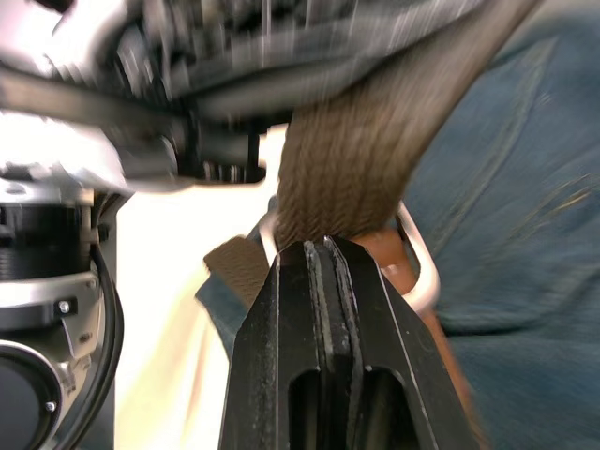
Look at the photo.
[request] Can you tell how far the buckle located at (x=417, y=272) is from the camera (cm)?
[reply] 10.0 cm
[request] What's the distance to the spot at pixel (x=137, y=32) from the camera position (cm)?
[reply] 9.3 cm
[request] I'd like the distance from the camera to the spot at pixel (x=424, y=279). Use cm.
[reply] 9.5 cm
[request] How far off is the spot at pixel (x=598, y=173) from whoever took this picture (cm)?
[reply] 16.5 cm
